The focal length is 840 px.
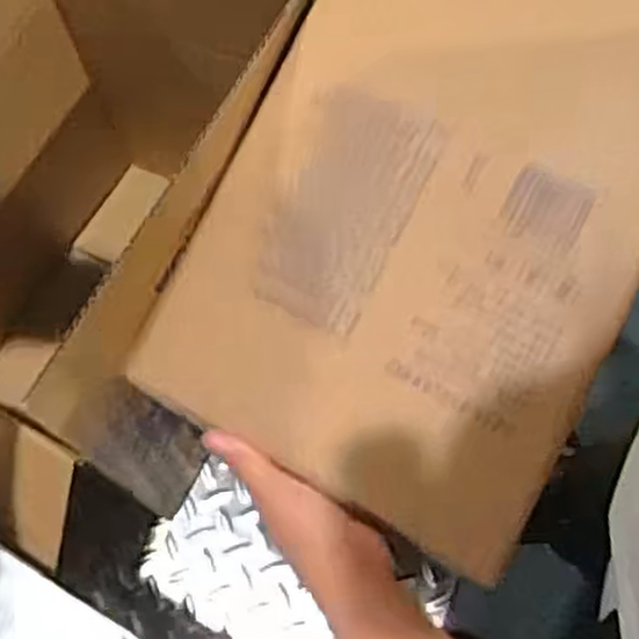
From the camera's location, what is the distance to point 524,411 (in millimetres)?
503

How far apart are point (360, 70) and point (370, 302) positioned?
0.498 ft

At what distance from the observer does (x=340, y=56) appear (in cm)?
54.0

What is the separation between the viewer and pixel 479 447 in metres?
0.511

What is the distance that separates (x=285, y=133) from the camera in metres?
0.540

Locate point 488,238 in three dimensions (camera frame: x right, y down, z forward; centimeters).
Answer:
(10.3, -5.0, 51.3)

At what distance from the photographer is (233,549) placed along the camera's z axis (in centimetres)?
87.7

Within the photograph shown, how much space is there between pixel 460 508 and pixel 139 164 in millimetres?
662

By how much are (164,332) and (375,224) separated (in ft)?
0.518

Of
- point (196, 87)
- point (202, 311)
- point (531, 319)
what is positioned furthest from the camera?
point (196, 87)

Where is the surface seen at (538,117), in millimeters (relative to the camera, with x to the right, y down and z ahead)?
(136, -126, 516)

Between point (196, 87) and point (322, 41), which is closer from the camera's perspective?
point (322, 41)

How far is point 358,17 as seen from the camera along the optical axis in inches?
21.53

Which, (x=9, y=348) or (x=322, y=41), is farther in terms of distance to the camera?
(x=9, y=348)

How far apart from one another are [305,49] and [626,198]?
0.733 feet

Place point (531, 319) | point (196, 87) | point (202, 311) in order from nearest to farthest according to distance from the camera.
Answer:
point (531, 319) → point (202, 311) → point (196, 87)

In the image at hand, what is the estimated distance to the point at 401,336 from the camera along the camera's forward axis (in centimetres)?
52.1

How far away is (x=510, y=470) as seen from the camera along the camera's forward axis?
19.81 inches

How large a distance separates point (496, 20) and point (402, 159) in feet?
0.359

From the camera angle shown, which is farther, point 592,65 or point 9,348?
point 9,348

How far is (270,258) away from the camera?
0.541 meters

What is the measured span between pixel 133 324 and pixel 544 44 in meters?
0.322

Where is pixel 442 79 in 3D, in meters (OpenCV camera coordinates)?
(0.079, -0.154, 0.529)
